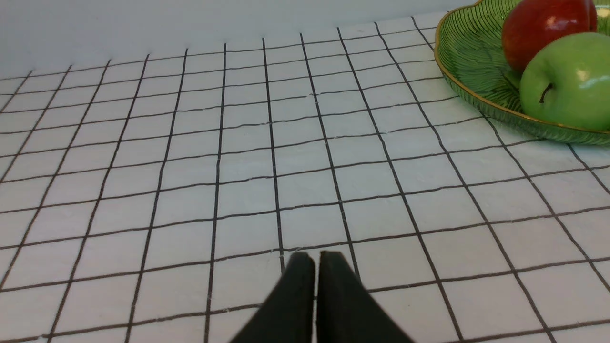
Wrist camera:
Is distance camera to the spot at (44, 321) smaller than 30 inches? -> Yes.
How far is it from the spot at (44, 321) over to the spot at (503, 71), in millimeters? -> 455 millimeters.
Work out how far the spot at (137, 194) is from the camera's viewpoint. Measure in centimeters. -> 36.9 centimeters.
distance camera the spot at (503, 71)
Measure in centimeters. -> 44.3 centimeters.
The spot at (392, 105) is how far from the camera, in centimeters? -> 43.1 centimeters.
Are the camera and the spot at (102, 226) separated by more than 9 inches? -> Yes.
